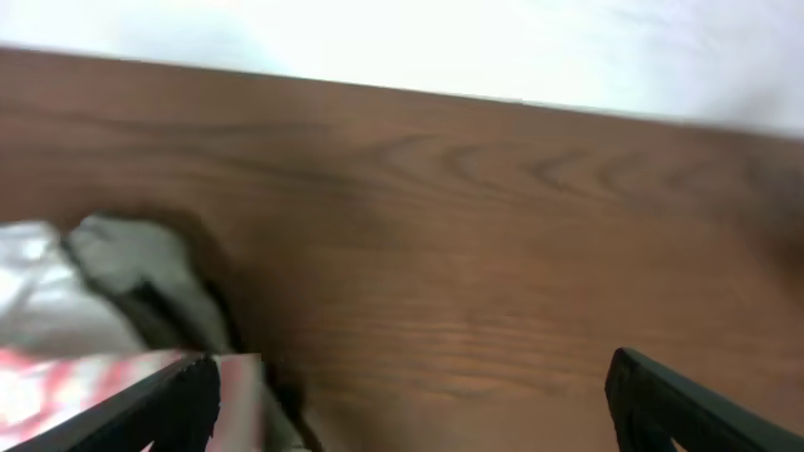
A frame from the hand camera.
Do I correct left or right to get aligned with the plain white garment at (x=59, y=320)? left
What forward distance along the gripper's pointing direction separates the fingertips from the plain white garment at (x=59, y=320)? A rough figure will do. 5 inches
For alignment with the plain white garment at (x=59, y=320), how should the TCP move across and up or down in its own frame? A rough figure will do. left by 8 inches, down by 3 inches
